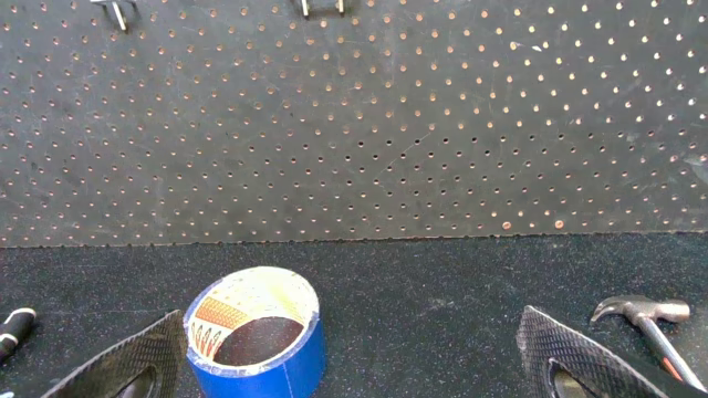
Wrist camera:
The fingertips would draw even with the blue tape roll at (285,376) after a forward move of 6.7 centimeters.
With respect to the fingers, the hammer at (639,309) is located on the right.
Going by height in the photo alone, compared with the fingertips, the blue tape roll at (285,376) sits lower.
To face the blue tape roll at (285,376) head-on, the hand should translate 4.1 centimeters left and 12.0 centimeters down.
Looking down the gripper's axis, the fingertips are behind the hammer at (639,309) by 12.5 centimeters.
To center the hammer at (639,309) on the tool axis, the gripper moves 20.8 centimeters right and 11.9 centimeters down.
